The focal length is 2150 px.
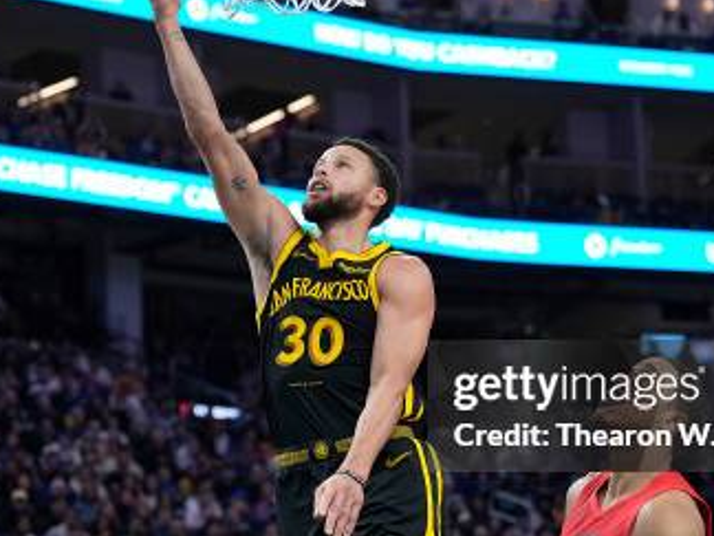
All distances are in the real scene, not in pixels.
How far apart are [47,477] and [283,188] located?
8952mm

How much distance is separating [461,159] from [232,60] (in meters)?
4.26

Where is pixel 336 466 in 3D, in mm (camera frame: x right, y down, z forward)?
(-57, 542, 5883)

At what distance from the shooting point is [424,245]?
31.1 m

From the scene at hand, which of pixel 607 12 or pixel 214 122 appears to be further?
pixel 607 12

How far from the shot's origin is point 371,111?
35000mm

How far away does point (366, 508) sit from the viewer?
5791 millimetres

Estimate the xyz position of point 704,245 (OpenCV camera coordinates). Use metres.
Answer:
(5.40, -0.34, 33.60)

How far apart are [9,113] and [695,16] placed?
14.7 meters

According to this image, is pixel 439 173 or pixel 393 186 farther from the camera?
pixel 439 173

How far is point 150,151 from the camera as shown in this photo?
29.0 m

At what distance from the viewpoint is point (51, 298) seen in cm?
3008

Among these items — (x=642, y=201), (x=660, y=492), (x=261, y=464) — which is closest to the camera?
(x=660, y=492)

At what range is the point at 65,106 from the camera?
97.5 feet

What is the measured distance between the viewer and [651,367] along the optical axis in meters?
5.41

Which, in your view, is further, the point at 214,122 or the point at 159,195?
the point at 159,195

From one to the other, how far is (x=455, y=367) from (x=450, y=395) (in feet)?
12.7

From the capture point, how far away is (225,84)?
34349mm

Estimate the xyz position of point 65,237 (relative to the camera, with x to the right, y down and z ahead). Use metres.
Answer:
(-4.33, -0.46, 31.81)

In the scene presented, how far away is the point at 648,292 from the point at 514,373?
10497mm

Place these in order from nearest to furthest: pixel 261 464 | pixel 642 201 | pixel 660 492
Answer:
pixel 660 492, pixel 261 464, pixel 642 201

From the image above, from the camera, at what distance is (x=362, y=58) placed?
32523 mm

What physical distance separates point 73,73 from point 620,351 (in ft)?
30.8
